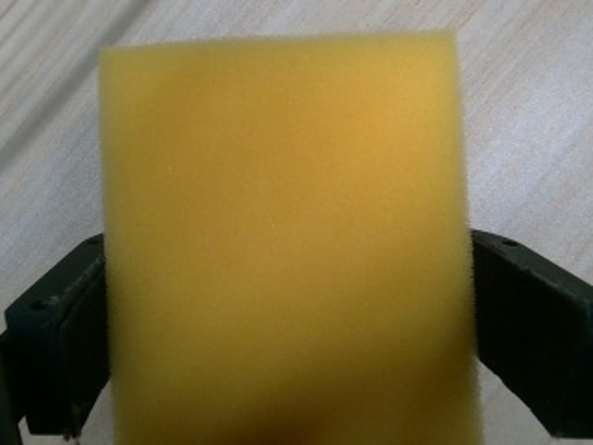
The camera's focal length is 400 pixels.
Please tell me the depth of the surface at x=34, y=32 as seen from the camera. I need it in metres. 0.100 metres
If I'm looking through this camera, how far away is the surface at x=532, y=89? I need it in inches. 4.5 inches
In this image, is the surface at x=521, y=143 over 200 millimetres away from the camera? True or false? False
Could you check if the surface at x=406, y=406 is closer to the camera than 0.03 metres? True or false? False
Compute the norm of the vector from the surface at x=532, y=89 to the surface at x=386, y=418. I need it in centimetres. 9.3 centimetres
